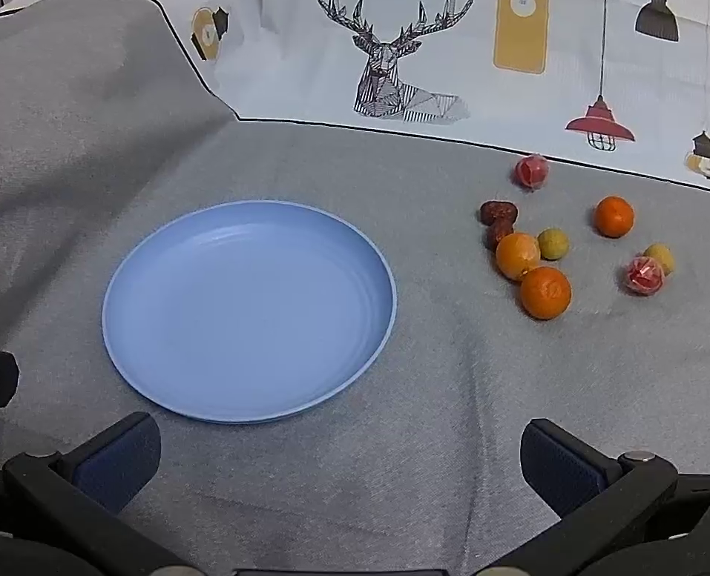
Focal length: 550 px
Question: Order the point at (205,440) and the round pale-blue plastic plate at (248,314) by distance to the camera: which is closest?
Answer: The point at (205,440)

Question: Give the depth of the point at (92,54) relative to the camera. Use cm. Roughly is fine.
Answer: 40 cm

Question: how much further back is the point at (601,253) compared to the small scattered fruits at (547,292)
Use cm. Roughly is fine.
Answer: 6 cm

Question: closest to cam between the point at (114,334) and the point at (485,11)?
Answer: The point at (114,334)

Question: i need the depth for the point at (395,184)
Use cm. Roughly is fine.
Answer: 50 cm

Question: the depth at the point at (489,259), in cm? Roughly is fine.
Answer: 43 cm

